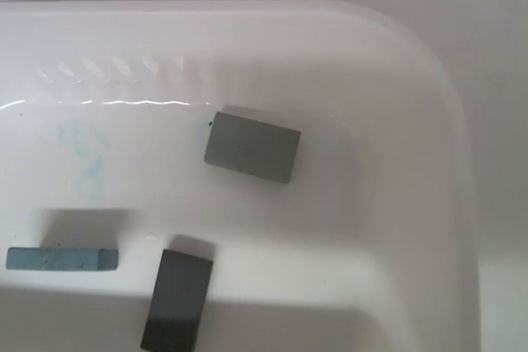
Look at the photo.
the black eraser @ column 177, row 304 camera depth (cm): 17.6
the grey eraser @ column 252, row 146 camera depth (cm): 18.9
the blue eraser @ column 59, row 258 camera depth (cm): 17.0
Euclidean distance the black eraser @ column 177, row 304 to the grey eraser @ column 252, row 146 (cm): 8.0
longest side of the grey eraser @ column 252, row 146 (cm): 4.5
